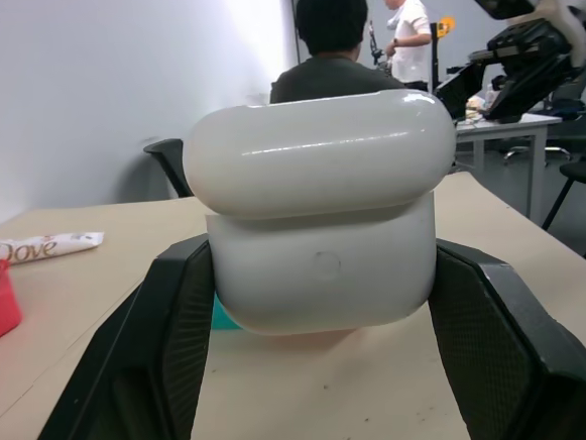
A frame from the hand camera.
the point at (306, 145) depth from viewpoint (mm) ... 76
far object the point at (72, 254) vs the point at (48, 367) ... point at (72, 254)
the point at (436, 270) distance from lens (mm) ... 89
